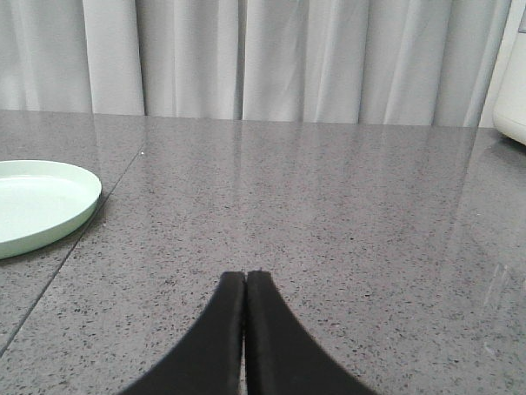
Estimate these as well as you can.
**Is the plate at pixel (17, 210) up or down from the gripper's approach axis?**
Down.

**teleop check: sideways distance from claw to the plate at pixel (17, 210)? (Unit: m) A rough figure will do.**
0.21m left.

